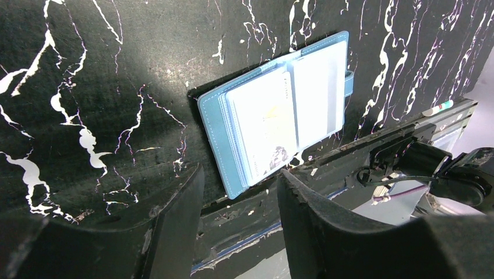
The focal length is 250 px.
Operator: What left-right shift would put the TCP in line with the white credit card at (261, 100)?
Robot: Right by 17 mm
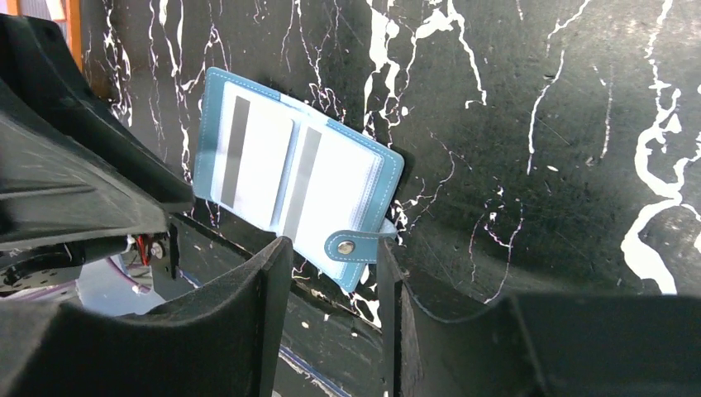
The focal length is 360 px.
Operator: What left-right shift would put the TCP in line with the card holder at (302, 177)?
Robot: Left by 23 mm
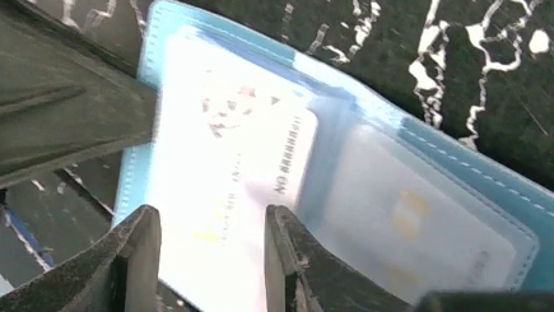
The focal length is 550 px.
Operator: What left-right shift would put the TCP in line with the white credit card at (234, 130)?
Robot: Right by 7 mm
